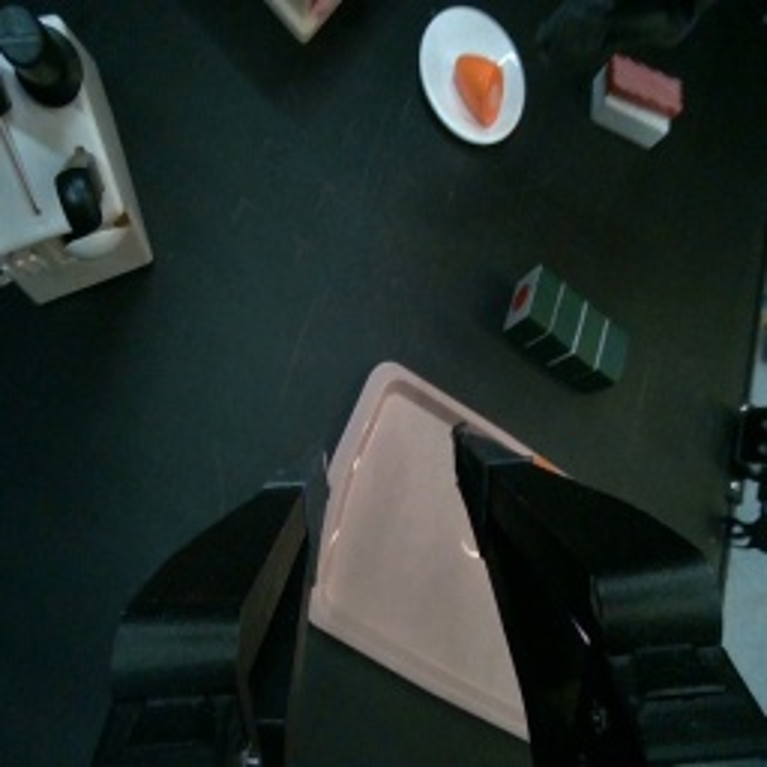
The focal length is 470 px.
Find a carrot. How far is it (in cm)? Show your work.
Location: (477, 79)
Edge pixels: (459, 89), (501, 89)
Apparent size = 501 - 459 = 42 px
Physical size ~ 3.6 cm
Depth = focal length * physical size / apparent size = 470 * 3.6 / 42 = 40.3 cm
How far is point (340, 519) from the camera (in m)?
0.335
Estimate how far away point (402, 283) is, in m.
0.368
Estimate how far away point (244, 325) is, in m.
0.333
